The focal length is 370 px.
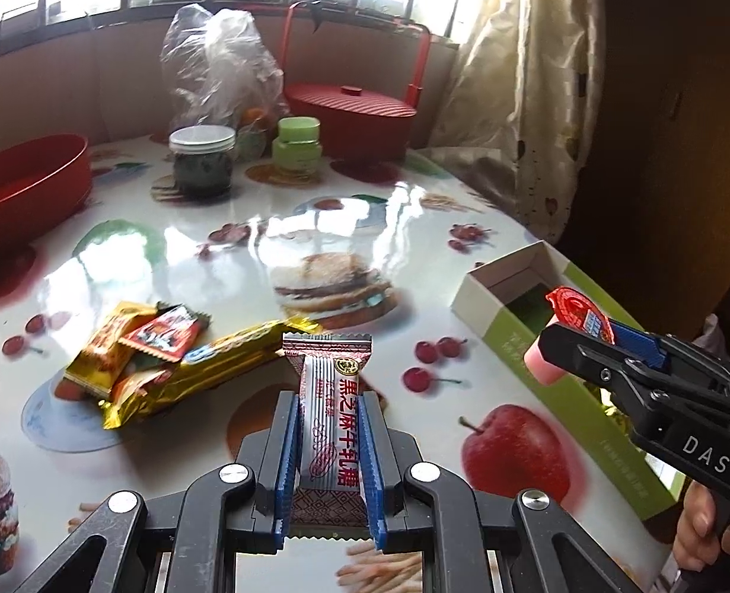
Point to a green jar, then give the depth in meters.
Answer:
(299, 141), 0.394 meters

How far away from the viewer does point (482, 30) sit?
0.665 meters

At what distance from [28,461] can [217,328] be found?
0.500 ft

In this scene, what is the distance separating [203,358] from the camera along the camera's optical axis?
177mm

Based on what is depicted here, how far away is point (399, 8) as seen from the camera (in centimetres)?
60.4

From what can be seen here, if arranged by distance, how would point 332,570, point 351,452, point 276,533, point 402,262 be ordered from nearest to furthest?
1. point 276,533
2. point 351,452
3. point 332,570
4. point 402,262

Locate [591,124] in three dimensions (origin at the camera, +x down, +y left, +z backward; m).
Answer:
(-0.383, -0.516, -0.633)

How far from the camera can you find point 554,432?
22.1 cm

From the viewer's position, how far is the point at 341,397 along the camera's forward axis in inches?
4.54

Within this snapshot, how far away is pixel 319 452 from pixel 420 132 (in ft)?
2.773

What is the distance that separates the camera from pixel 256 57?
0.392 meters

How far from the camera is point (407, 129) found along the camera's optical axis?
0.517 meters

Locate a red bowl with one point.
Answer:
(13, 191)

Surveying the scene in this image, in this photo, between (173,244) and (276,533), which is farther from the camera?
(173,244)

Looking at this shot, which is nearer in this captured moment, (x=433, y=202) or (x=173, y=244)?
(x=173, y=244)

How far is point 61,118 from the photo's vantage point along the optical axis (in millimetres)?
368

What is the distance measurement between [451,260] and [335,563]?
0.279m

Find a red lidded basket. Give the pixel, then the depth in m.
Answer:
[351, 114], 0.448 m

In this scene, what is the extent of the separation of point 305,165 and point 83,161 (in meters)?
0.262

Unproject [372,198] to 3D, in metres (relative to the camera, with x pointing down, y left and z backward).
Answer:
(-0.112, -0.009, -0.409)

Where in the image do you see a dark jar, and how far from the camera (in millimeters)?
(201, 159), 328 millimeters

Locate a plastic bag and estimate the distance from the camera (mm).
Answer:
(223, 67), 356 mm
